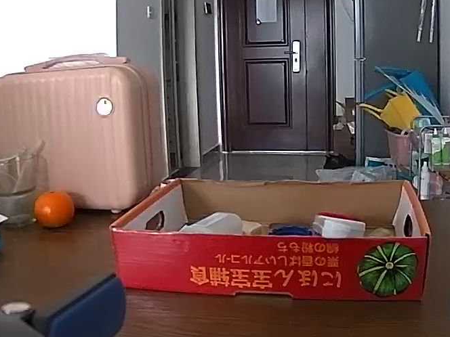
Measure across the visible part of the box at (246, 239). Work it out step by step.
True size ≈ 32.3 cm
Edge pixels: (112, 239), (429, 241)
Size in pixels = √((429 − 112)² + (241 − 239)²) = 317 px
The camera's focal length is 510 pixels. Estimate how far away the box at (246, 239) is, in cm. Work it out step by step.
Distance = focal length × true size / size in pixels = 510 × 32.3 / 317 = 52.0 cm
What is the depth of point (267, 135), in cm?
519.4
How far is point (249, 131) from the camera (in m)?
5.205
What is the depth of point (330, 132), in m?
5.044
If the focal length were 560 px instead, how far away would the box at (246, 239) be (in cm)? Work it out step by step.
Distance = focal length × true size / size in pixels = 560 × 32.3 / 317 = 57.1 cm
